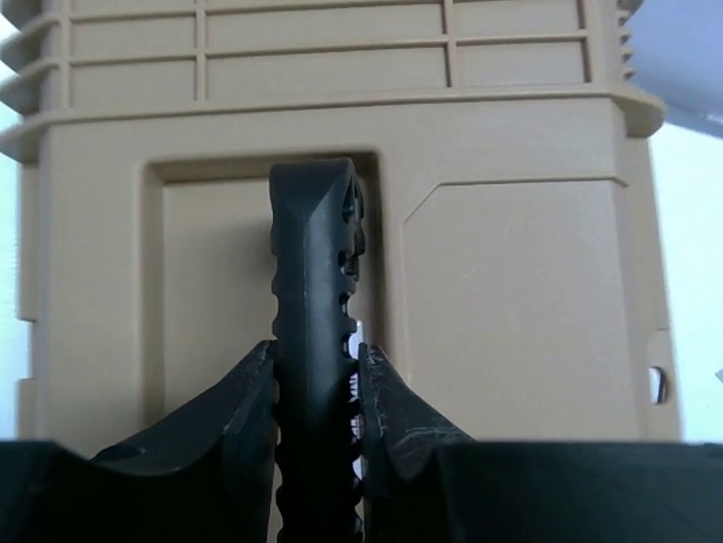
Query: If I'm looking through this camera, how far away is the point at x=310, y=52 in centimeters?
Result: 20.6 centimetres
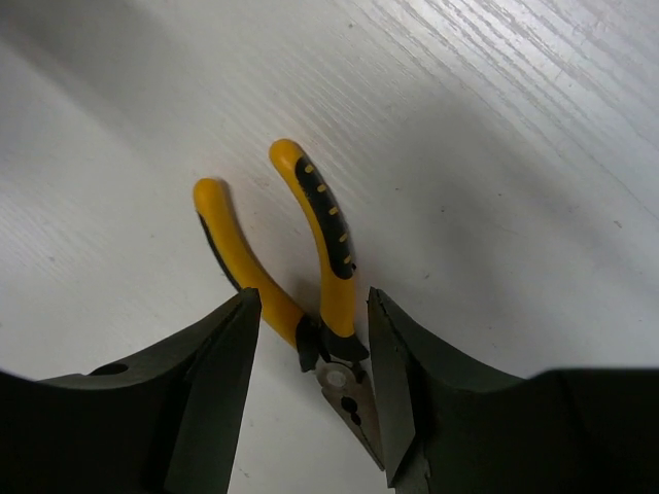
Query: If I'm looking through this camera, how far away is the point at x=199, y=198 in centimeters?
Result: 16.3 centimetres
